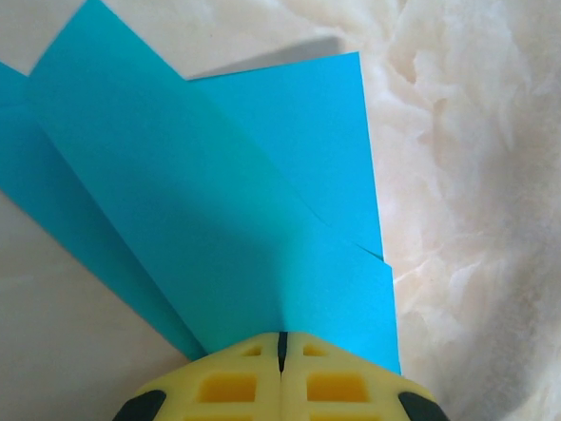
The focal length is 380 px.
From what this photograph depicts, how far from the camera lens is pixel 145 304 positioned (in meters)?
0.074

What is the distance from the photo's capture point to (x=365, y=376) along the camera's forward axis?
0.069 meters

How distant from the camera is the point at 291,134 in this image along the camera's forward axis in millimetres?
88

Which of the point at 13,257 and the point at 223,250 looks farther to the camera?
the point at 223,250

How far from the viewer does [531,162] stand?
168mm

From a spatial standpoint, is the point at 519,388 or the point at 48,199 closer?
the point at 48,199

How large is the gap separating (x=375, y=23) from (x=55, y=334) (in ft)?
0.344

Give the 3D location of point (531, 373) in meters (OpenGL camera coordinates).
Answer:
(0.135, -0.087, -0.198)

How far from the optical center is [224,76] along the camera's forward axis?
7.8 cm

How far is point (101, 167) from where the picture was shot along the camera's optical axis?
0.215ft

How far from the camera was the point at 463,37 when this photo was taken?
12.6 centimetres

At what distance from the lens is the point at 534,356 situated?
0.197 meters

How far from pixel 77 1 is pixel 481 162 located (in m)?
0.137

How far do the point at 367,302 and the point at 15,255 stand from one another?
8.8 centimetres

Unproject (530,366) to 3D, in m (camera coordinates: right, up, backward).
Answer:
(0.132, -0.082, -0.195)

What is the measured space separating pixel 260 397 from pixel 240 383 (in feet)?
0.037

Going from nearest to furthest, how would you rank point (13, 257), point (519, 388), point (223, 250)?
1. point (13, 257)
2. point (223, 250)
3. point (519, 388)

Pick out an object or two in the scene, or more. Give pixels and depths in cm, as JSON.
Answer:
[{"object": "layers", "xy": [219, 202], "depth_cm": 8.0}]
